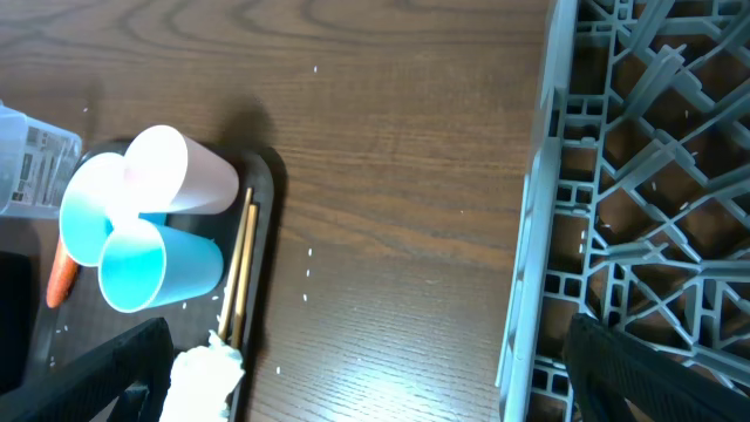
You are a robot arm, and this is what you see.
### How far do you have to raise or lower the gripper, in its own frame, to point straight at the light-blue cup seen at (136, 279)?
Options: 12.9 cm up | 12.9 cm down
12.9 cm down

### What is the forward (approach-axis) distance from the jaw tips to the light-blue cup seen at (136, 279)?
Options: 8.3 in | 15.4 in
8.3 in

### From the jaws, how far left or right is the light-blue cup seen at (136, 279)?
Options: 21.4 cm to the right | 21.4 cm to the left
21.4 cm to the left

